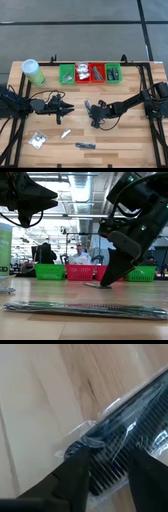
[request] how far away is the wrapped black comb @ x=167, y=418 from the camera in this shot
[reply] about 10.6 cm
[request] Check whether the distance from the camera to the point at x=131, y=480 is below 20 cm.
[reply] yes
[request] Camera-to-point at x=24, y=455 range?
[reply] about 11.1 cm
